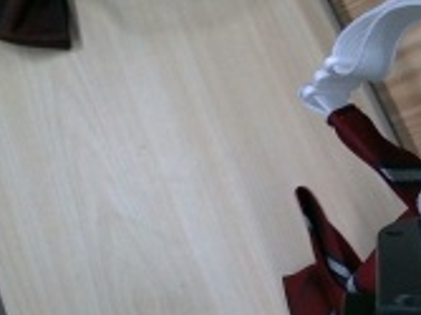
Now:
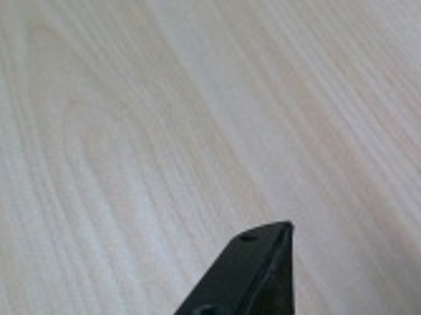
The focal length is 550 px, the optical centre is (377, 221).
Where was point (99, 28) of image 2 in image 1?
[143, 213]
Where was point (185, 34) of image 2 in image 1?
[196, 230]
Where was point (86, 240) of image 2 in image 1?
out of view
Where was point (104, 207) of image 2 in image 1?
out of view
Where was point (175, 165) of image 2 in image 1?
out of view
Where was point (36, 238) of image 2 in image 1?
out of view
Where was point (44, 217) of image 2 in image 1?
out of view
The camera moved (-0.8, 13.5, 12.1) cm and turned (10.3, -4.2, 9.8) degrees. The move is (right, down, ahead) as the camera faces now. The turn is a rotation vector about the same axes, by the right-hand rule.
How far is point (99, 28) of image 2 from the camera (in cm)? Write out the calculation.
Same point in image 1: (143, 213)
Lens distortion: small
Corrected for the turn = (143, 213) rotated by (-10.3, 4.2, -9.8) degrees = (196, 348)
Disparity in y = 348 - 28 = 320 px
Pixels from centre = 348 - 221 = 127 px
Depth = (focal length * move down - pixels from centre * move ahead) / disparity = (550 * 13.5 - 127 * 12.1) / 320 = (7425 - 1536.7) / 320 = 5888.3 / 320 = 18.4 cm
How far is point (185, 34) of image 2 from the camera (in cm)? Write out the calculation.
Same point in image 1: (196, 230)
Lens distortion: small
Corrected for the turn = (196, 230) rotated by (-10.3, 4.2, -9.8) degrees = (248, 356)
Disparity in y = 356 - 34 = 322 px
Pixels from centre = 356 - 221 = 135 px
Depth = (focal length * move down - pixels from centre * move ahead) / disparity = (550 * 13.5 - 135 * 12.1) / 322 = (7425 - 1633.5) / 322 = 5791.5 / 322 = 18.0 cm
